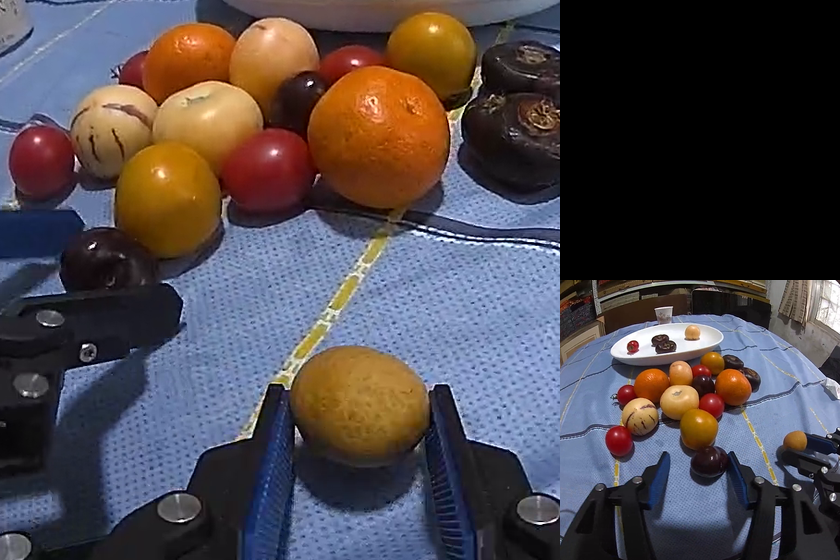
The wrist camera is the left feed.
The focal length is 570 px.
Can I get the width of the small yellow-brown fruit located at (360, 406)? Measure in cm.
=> about 2.8 cm
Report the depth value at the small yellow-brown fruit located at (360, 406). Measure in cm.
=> about 11.0 cm
